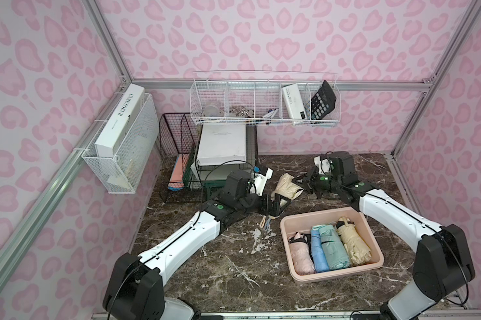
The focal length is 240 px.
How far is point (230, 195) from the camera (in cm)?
63.4
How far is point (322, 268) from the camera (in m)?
0.780
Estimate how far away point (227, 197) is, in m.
0.640
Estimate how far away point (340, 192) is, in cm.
66.6
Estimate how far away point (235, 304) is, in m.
0.798
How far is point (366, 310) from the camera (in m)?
0.791
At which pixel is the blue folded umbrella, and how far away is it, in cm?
(321, 265), 79.3 cm
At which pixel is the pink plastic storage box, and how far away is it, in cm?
(325, 243), 82.3 cm
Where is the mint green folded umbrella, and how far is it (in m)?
(336, 256), 0.768 m
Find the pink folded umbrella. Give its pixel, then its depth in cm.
(303, 259), 81.6 cm
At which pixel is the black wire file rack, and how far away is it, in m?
(187, 172), 1.078 m
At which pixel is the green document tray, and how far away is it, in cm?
(219, 176), 63.3 cm
